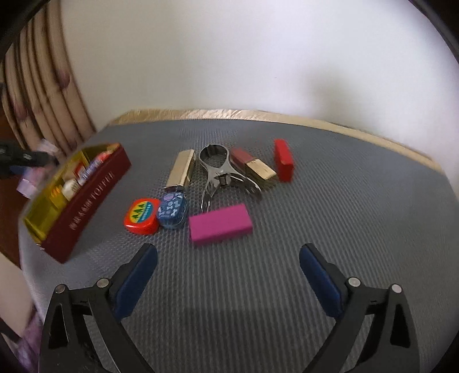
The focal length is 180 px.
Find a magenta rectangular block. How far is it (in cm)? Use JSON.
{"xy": [220, 224], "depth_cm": 18.8}
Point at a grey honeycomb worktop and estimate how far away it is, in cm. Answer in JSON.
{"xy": [330, 206], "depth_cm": 21.6}
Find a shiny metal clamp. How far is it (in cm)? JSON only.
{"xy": [219, 172], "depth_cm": 23.9}
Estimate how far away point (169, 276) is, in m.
0.166
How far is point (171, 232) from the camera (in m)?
0.198
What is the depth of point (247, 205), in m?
0.221
